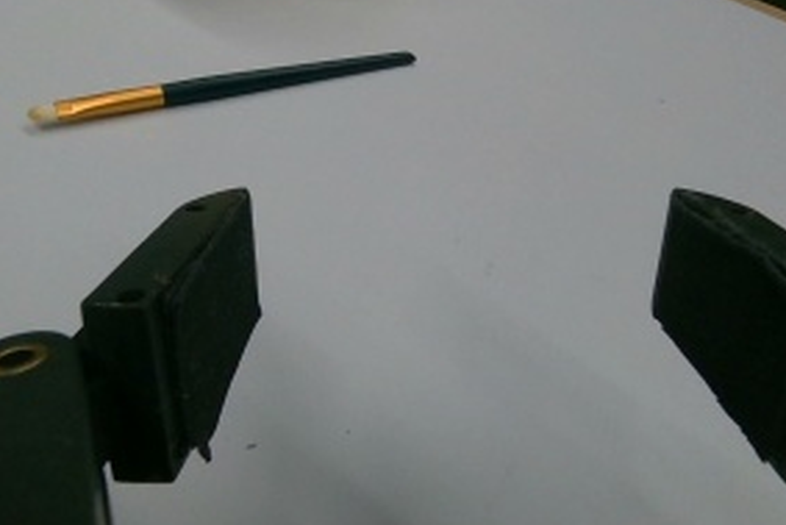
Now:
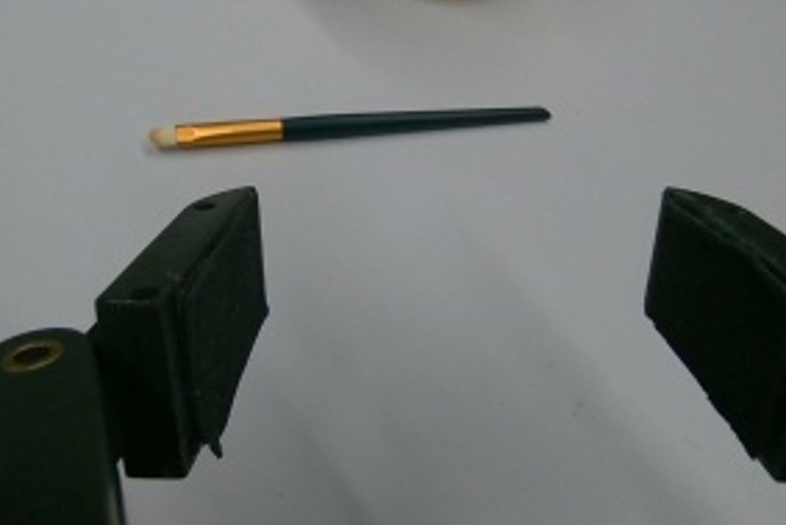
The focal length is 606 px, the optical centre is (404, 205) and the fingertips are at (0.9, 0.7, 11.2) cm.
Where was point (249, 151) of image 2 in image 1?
[132, 119]
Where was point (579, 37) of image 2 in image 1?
[430, 4]
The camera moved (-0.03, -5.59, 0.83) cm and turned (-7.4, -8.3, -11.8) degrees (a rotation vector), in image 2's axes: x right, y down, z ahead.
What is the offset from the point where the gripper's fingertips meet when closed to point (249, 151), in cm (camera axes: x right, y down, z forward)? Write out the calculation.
Same point in image 1: (132, 119)
Lens distortion: small
Without the rotation = (132, 119) rotated by (7.4, 8.3, 11.8) degrees = (255, -1)
Disparity in y = -1 - 151 = -152 px
Pixels from centre = -1 - 205 = -206 px
Depth = (focal length · move down - pixels from centre · move ahead) / disparity = (606 · (-5.59) - (-206) · 0.83) / (-152) = (-3387.54 - (-170.98)) / (-152) = -3216.56 / (-152) = 21.2 cm
Right of the camera = (x - centre x) · depth / focal length = (249 - 404) · 21.2 / 606 = -5.4 cm
Down from the camera = (y - centre y) · depth / focal length = (151 - 205) · 21.2 / 606 = -1.9 cm
From the fingertips = (right, down, depth) - fingertips = (-5.4, -1.9, 21.2) - (0.9, 0.7, 11.2) = (-6.3, -2.6, 10.0) cm
Between the fingers? no
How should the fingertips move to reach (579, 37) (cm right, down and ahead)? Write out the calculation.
Same point in image 1: (430, 4)
Lens distortion: small
Without the rotation = (430, 4) rotated by (7.4, 8.3, 11.8) degrees = (575, -73)
Disparity in y = -73 - 37 = -110 px
Pixels from centre = -73 - 205 = -278 px
Depth = (focal length · move down - pixels from centre · move ahead) / disparity = (606 · (-5.59) - (-278) · 0.83) / (-110) = (-3387.54 - (-230.74)) / (-110) = -3156.8 / (-110) = 28.7 cm
Right of the camera = (x - centre x) · depth / focal length = (579 - 404) · 28.7 / 606 = 8.3 cm
Down from the camera = (y - centre y) · depth / focal length = (37 - 205) · 28.7 / 606 = -8.0 cm
From the fingertips = (right, down, depth) - fingertips = (8.3, -8.0, 28.7) - (0.9, 0.7, 11.2) = (7.4, -8.7, 17.5) cm
Between the fingers? no
